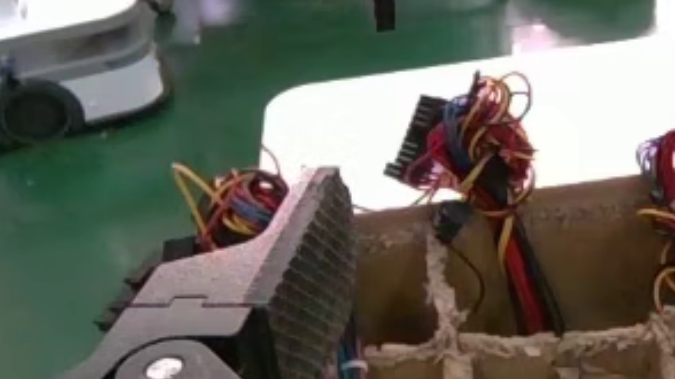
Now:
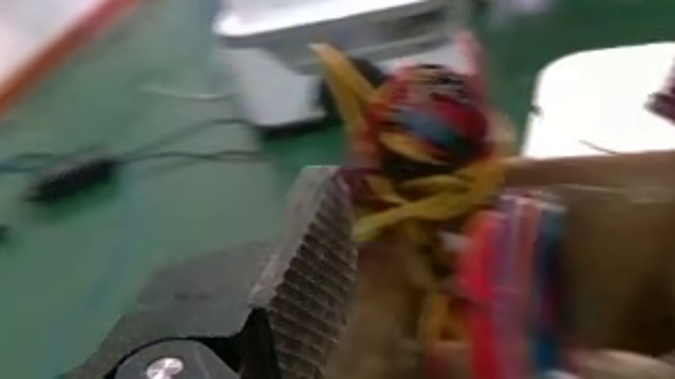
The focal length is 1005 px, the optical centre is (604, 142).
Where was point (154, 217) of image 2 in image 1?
out of view
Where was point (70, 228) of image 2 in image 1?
out of view
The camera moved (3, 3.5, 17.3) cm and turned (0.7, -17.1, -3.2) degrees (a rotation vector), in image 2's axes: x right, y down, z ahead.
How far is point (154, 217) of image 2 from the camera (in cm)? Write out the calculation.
In image 1: out of view, so can't triangulate
Estimated depth ~ 250.0 cm
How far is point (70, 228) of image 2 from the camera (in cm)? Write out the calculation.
In image 1: out of view, so can't triangulate
Estimated depth ~ 252.6 cm
